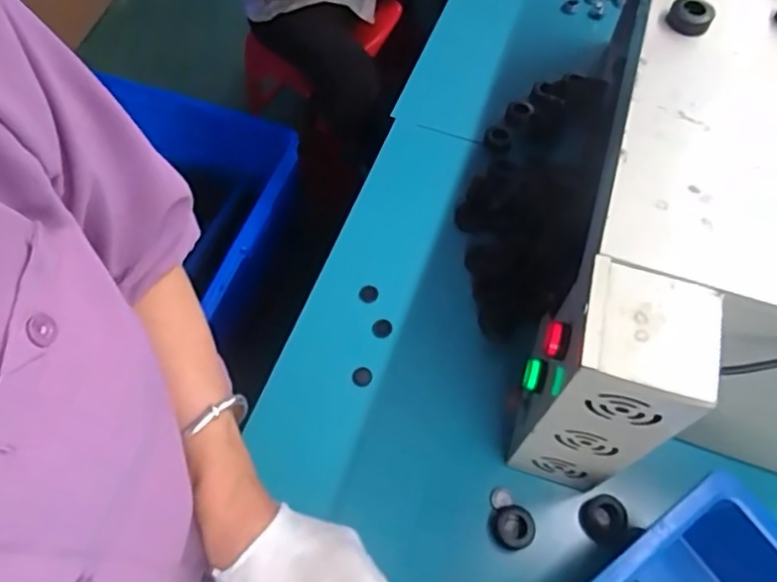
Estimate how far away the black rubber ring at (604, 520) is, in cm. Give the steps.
Edges: (605, 493), (606, 547)
True span ≈ 5.2 cm
Span in pixels = √((606 − 605)² + (547 − 493)²) = 54 px
Focal length ≈ 630 px
Depth = focal length × true span / span in pixels = 630 × 5.2 / 54 = 60.7 cm
